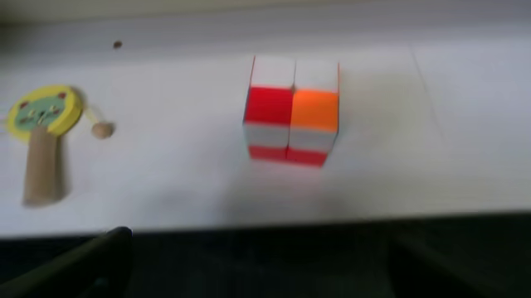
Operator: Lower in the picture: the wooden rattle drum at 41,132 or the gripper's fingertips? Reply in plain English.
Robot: The gripper's fingertips are lower in the picture.
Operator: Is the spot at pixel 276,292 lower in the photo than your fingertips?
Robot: Yes.
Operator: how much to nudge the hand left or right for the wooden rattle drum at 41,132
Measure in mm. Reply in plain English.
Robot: Compared with the fingertips, the wooden rattle drum at 41,132 sits off to the side by 171mm to the left.
